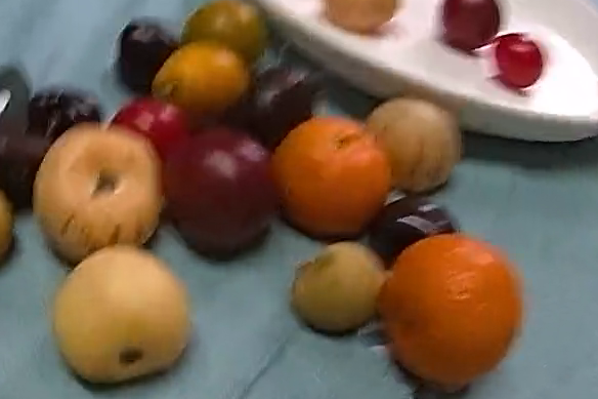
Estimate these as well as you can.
Distance between the plate at (x=597, y=74) and the apple at (x=215, y=181) please 285 mm
Is the apple at (x=215, y=181) more than 20 mm in width? (Y/N) Y
How far does the camera sit from the apple at (x=215, y=181)? 201 mm
Which one is more in the foreground, the orange at (x=449, y=301) or the speckled tan fruit at (x=420, y=138)? the orange
